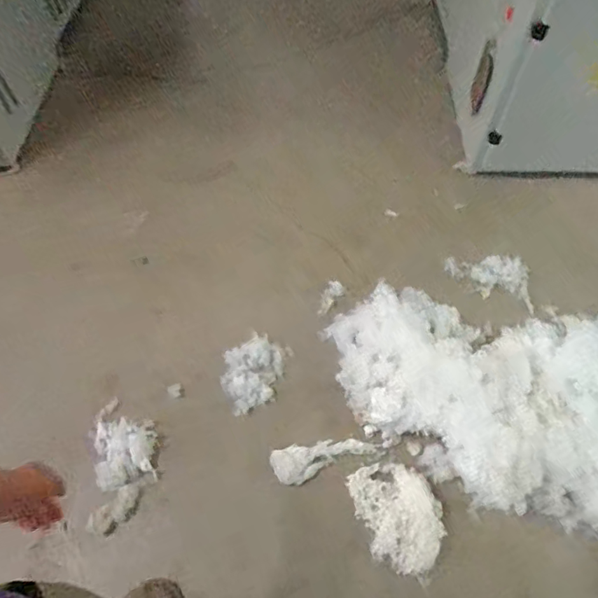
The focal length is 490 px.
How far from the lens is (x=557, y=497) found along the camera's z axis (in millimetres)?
1307

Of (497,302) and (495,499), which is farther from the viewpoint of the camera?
(497,302)

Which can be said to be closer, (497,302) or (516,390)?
(516,390)

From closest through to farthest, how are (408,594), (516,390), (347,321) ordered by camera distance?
(408,594)
(516,390)
(347,321)

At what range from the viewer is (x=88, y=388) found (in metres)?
1.651

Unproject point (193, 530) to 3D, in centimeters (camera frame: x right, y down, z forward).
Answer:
(-28.3, 62.0, 132.1)

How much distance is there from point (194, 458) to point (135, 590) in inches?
13.47

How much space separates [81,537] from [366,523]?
0.746 meters

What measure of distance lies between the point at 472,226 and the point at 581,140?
505 mm

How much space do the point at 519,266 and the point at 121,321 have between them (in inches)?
56.02

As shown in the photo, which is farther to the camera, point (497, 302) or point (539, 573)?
point (497, 302)

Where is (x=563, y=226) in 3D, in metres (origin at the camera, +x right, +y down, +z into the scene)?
(1.125, -0.309, 2.098)

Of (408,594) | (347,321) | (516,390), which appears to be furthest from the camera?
(347,321)

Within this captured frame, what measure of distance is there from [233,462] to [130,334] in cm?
63.8

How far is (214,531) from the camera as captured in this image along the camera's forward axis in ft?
4.335

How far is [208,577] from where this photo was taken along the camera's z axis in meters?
1.266

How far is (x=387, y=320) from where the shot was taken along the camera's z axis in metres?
1.538

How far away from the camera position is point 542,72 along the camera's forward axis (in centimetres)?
169.8

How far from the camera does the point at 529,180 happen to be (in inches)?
80.92

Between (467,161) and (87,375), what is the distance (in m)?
1.647

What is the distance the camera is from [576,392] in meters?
1.402

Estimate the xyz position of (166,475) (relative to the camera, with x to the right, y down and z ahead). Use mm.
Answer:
(-372, 495, 1386)

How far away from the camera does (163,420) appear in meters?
1.461
